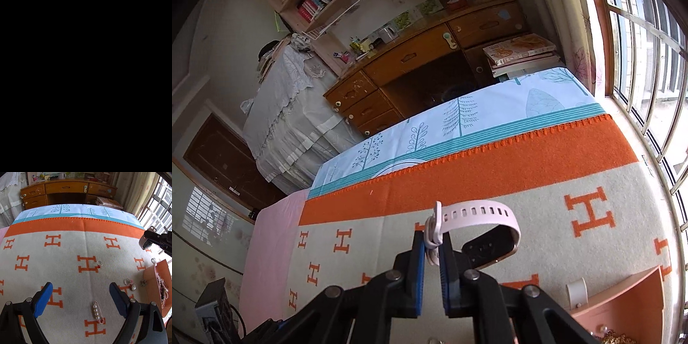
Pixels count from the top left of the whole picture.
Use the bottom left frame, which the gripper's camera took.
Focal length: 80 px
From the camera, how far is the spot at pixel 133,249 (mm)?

About 242 millimeters.

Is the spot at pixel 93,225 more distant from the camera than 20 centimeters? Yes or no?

Yes.

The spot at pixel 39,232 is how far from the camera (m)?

About 0.218 meters.

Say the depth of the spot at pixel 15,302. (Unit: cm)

About 11.5 centimeters.

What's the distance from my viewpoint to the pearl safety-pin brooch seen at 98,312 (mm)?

About 142 millimeters.

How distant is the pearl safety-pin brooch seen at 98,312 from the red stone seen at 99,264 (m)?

About 0.112 meters.

